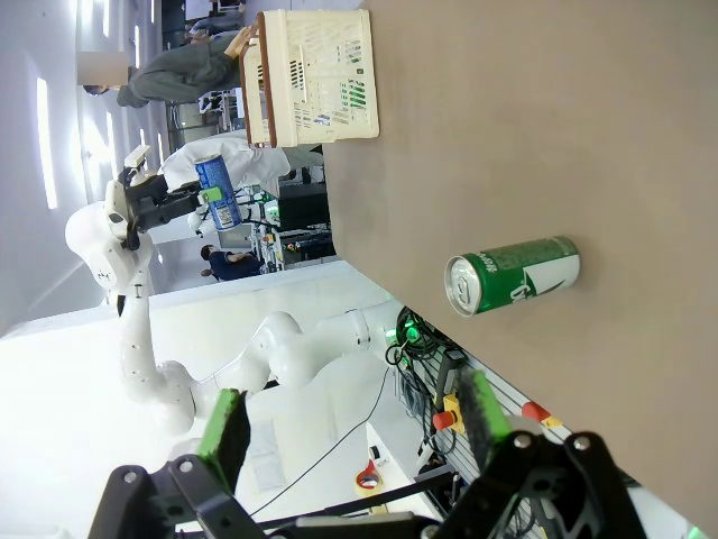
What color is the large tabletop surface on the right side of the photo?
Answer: Tan or light brown
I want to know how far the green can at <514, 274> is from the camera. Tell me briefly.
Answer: The green can at <514, 274> is at a depth of 320 millimetres.
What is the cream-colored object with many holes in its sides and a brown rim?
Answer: A plastic basket
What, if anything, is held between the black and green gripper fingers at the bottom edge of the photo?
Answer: Nothing
